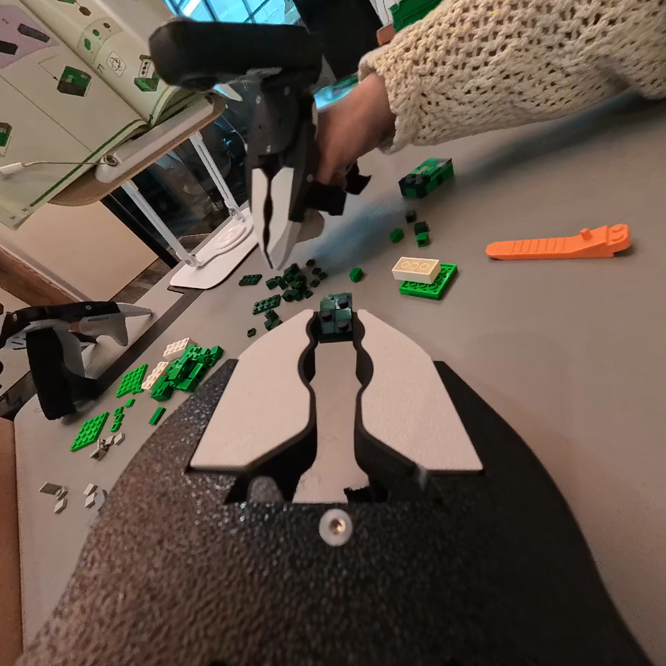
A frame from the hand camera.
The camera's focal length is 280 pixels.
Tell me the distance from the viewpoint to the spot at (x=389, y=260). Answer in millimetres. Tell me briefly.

From where the picture was taken, the spot at (x=389, y=260) is about 259 mm away.

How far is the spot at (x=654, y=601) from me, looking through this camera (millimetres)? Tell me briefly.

In camera coordinates, the spot at (x=654, y=601) has a depth of 87 mm.

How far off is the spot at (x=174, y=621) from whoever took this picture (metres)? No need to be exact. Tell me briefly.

The depth of the spot at (x=174, y=621) is 0.04 m.

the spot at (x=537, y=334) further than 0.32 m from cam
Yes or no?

No.

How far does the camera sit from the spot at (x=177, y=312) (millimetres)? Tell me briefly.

Along the camera's viewing axis, the spot at (x=177, y=312) is 395 mm out.

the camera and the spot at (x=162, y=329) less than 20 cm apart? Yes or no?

No.

